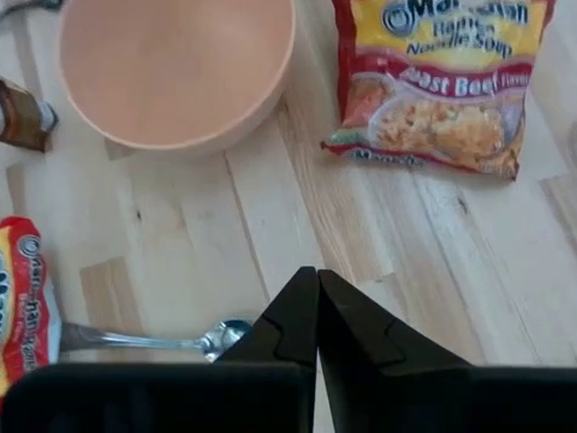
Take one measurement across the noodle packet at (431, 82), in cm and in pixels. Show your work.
True span: about 11.5 cm
Edges: (339, 76), (527, 89)
Span in the image = sqrt((527 - 339)^2 + (89 - 76)^2) = 188 px
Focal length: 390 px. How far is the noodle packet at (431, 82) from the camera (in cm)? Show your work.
Distance from the camera = focal length * true span / span in the image = 390 * 11.5 / 188 = 23.9 cm
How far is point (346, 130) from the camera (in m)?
0.250
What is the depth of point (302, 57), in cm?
29.7
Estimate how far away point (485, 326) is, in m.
0.252
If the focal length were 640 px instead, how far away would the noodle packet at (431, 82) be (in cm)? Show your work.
Distance from the camera = focal length * true span / span in the image = 640 * 11.5 / 188 = 39.1 cm
